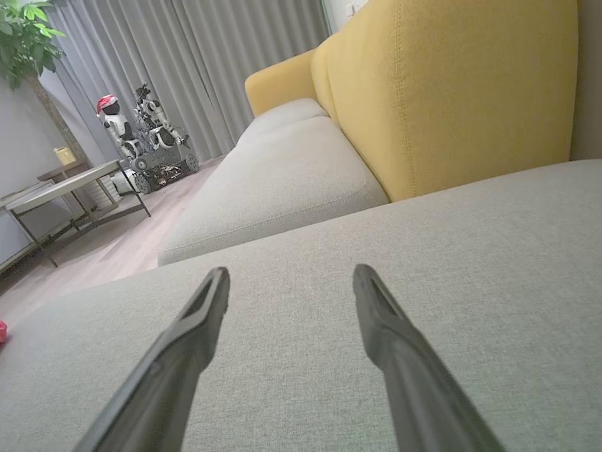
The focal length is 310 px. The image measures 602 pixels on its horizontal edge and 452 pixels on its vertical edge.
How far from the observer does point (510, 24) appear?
475 millimetres

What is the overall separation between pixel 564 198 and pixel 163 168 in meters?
3.501

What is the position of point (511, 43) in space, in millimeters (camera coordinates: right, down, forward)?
(315, -273, 486)

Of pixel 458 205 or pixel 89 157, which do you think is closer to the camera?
pixel 458 205

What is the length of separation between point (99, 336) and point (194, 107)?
3.802 metres

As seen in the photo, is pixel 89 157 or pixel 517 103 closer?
pixel 517 103

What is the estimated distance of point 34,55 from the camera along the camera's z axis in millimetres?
2734

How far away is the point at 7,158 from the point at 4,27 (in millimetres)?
1118

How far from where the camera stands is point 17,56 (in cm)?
268.0

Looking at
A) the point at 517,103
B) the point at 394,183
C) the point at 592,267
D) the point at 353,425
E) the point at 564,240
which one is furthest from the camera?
the point at 394,183

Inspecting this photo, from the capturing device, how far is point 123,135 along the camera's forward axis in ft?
11.341

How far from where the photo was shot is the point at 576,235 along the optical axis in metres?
0.290

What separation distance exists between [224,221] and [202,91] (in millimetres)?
3456

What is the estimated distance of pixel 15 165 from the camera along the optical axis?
2.586 meters

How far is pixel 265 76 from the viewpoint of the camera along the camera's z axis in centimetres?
280.6

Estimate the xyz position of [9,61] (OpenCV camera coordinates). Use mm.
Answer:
(-2614, -1490, 2654)

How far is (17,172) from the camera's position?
258.6 cm

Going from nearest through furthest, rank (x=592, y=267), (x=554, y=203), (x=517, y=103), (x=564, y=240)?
(x=592, y=267)
(x=564, y=240)
(x=554, y=203)
(x=517, y=103)

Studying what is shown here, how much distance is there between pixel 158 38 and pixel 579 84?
395.9 cm

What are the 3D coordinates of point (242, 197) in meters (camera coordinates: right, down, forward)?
(-0.145, -0.069, 0.760)

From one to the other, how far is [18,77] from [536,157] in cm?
399.7

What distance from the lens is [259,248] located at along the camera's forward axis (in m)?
0.462

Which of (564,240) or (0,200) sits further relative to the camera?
(0,200)
